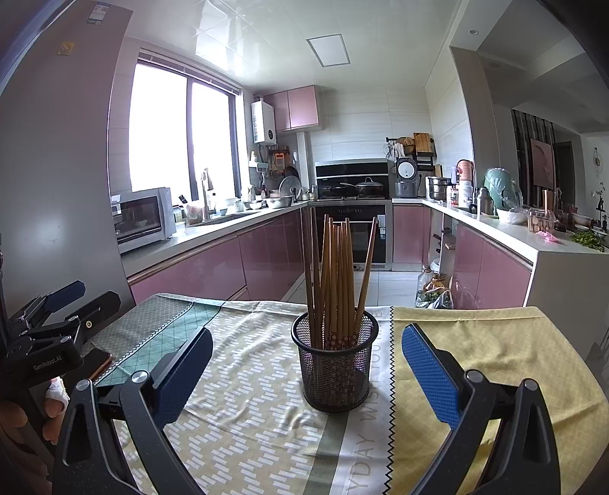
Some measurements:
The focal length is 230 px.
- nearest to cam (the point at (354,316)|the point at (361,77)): the point at (354,316)
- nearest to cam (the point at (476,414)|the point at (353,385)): the point at (476,414)
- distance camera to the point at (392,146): 247 centimetres
